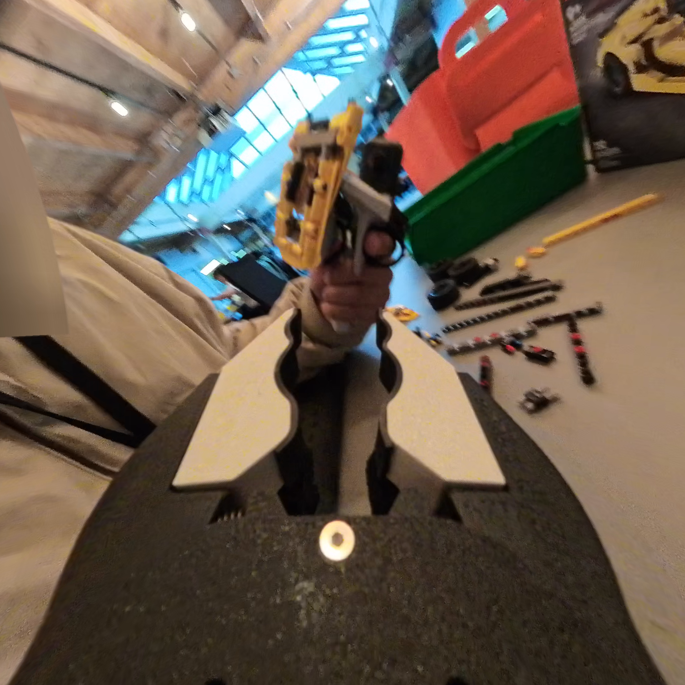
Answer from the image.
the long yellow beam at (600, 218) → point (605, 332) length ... 0.20 m
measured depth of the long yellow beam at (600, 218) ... 0.33 m
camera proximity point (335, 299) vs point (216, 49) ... point (335, 299)
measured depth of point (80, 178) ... 4.04 m
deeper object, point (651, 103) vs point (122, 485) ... point (651, 103)
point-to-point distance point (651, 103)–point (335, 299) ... 0.43 m
